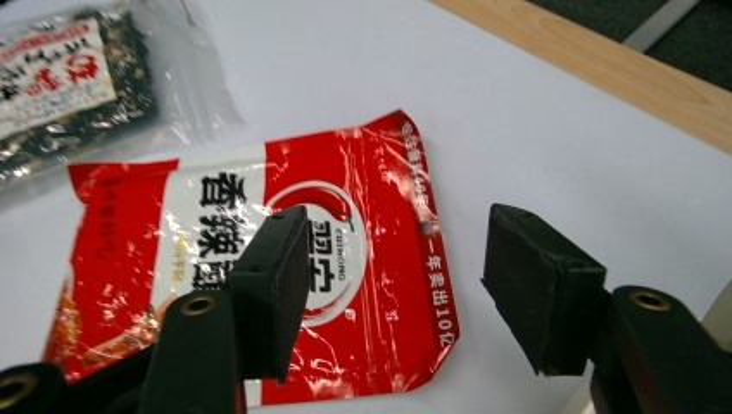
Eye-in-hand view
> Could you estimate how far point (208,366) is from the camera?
Around 0.053 m.
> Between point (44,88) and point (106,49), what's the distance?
About 0.052 m, straight-line.
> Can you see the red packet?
Yes.
